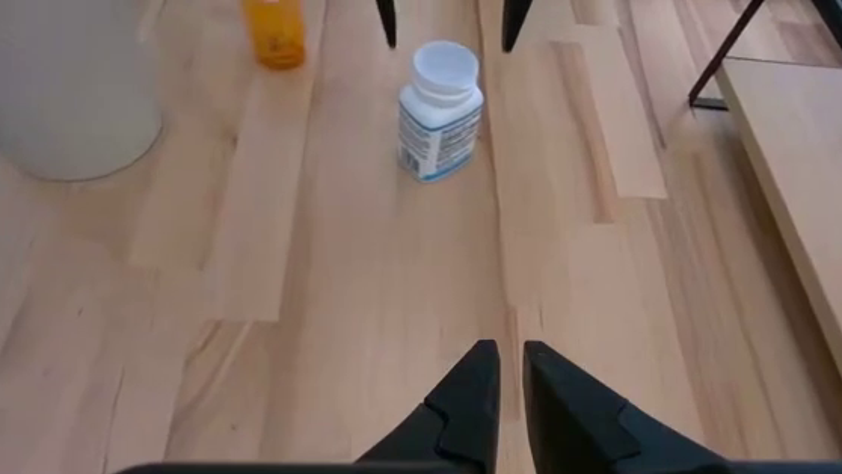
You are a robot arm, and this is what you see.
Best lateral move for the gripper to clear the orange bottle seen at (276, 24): right.
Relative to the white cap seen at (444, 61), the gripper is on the right.
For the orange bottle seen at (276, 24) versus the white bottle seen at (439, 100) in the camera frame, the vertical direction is up.
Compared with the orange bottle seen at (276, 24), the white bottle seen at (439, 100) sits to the right in the photo.
